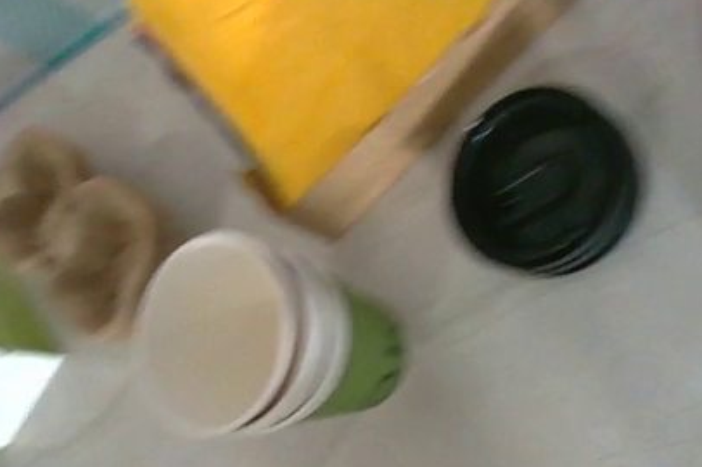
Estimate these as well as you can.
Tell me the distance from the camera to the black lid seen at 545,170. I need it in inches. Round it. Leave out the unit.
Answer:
13
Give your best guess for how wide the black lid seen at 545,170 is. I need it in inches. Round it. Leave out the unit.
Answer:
3
